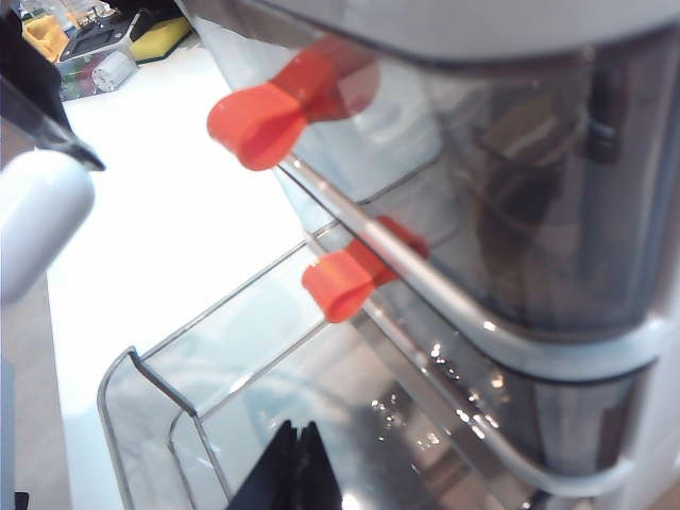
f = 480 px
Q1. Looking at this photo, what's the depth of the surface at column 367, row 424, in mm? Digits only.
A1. 264

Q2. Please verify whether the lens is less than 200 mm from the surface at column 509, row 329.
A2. yes

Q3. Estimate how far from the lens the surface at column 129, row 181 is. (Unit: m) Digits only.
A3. 0.581

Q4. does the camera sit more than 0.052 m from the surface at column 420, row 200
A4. yes

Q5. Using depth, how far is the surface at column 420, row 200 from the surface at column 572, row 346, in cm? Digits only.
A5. 2.8

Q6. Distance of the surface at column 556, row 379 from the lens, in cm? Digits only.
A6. 6.9

